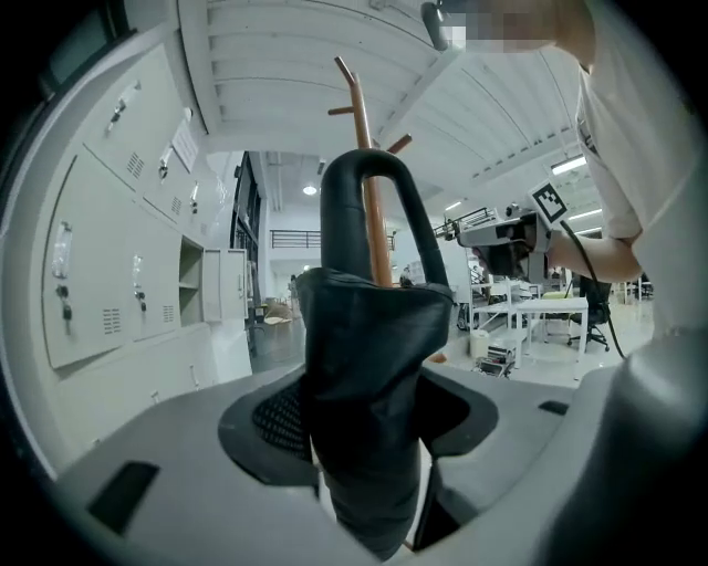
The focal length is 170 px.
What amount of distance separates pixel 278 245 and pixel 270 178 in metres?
2.764

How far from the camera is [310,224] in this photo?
726.9cm

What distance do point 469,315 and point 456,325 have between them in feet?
1.446

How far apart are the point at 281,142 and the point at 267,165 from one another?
13.537 feet

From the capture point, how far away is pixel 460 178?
7.878 ft

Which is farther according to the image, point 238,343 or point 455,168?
point 455,168

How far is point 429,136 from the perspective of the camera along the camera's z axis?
5.418 ft

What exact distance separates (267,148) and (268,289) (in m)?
5.220

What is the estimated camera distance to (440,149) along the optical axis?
6.120 feet

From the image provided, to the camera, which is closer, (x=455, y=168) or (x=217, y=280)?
(x=217, y=280)

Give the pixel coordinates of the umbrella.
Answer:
[364, 364]

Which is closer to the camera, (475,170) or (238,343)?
(238,343)

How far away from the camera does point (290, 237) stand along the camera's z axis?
6904 millimetres

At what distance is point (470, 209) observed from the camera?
20.227 ft

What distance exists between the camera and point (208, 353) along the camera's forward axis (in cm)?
73.3

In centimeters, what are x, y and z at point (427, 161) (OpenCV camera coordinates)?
(107.6, -179.1, 209.3)

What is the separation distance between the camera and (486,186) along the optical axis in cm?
234.0

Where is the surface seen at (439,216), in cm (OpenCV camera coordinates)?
(437.9, -339.2, 790.6)
